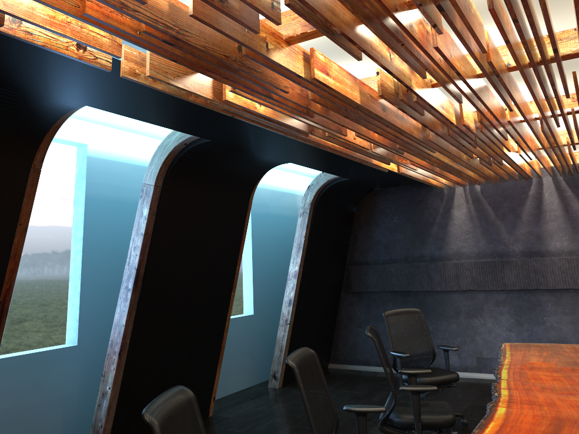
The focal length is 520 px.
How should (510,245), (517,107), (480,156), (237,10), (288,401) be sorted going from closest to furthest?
(237,10), (517,107), (480,156), (288,401), (510,245)

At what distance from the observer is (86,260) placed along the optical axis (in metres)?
5.96

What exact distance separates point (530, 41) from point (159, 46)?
2165 millimetres

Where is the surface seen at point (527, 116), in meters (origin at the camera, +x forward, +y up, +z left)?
(4.36, 0.86, -2.05)

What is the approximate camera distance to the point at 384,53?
2.98m

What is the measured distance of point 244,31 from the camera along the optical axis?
102 inches

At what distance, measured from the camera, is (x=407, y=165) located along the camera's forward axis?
6.30 m

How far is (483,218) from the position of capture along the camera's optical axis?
27.4 ft

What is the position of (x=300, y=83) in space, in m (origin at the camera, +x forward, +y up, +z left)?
(3.23, 0.86, -0.07)

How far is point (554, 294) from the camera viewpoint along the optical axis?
7.83m

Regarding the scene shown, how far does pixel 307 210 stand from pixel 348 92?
15.4 feet

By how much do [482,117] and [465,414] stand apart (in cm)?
382

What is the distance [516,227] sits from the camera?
8.11 metres

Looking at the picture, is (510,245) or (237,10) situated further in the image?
(510,245)

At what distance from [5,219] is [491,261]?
6.85m

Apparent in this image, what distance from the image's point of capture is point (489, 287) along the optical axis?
326 inches

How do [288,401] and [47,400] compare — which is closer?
[47,400]

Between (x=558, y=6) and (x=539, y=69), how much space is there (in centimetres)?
70

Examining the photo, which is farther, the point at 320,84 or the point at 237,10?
the point at 320,84

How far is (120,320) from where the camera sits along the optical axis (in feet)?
17.8

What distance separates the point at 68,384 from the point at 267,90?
4.14 meters

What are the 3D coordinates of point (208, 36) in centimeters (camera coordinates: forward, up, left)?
(266, 96, 43)

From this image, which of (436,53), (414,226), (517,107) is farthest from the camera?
(414,226)
